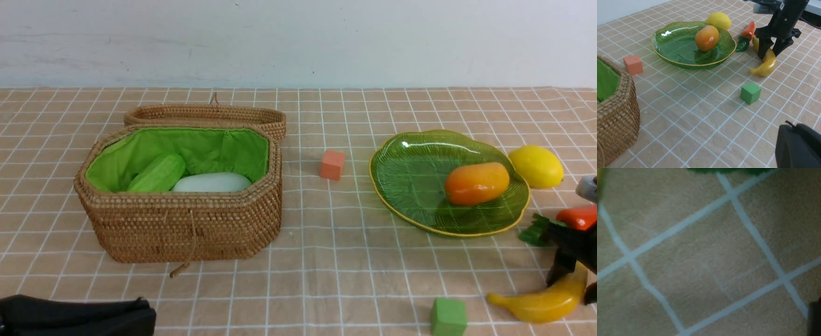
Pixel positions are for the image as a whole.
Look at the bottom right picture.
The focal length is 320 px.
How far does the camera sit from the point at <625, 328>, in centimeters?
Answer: 16cm
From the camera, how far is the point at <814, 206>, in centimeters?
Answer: 12cm
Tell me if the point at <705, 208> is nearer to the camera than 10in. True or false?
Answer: true
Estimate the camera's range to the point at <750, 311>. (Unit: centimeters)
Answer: 14cm
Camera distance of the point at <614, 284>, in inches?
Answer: 6in
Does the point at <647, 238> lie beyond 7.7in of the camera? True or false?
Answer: false
